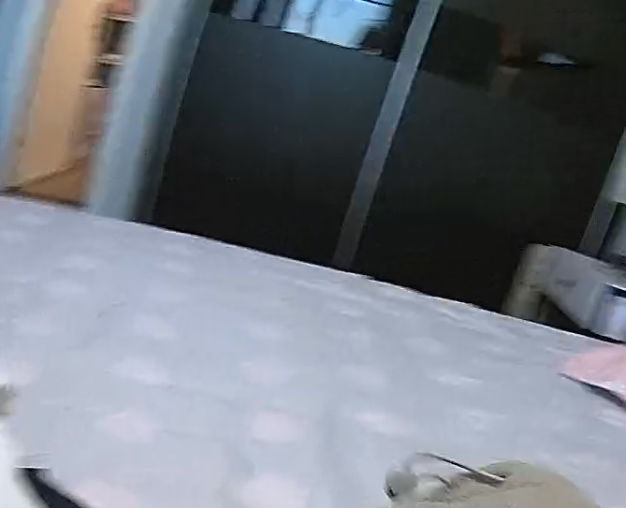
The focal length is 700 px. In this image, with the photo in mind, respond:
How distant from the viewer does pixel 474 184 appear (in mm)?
2550

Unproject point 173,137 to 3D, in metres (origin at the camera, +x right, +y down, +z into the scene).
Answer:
(-0.509, -0.429, 2.477)

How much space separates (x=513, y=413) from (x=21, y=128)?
127.53 inches

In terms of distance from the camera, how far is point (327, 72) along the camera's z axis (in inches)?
96.22

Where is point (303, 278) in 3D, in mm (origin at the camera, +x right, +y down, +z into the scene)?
(-20, 51, 1482)

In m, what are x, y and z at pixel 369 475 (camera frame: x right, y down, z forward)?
(0.062, 0.254, 0.769)

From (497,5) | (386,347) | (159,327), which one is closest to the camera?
(159,327)

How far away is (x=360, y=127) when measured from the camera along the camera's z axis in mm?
2494

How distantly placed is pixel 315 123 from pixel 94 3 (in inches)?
84.32

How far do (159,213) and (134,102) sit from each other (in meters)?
0.427

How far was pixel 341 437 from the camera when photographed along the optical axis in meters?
0.845

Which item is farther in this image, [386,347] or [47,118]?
[47,118]

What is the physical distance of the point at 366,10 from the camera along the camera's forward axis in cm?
239.5

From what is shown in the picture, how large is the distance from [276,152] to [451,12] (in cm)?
80.0

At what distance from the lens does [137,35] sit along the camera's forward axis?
2317 millimetres

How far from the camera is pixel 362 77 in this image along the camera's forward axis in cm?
245.2

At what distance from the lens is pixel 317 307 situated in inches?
52.06

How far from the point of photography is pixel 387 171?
2.534 metres

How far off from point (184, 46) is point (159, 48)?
10.3cm

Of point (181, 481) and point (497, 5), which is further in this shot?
point (497, 5)

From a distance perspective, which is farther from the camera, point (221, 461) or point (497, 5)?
point (497, 5)

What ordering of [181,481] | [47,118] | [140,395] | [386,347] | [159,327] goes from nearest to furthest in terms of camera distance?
[181,481], [140,395], [159,327], [386,347], [47,118]

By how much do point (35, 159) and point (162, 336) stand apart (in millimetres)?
3085
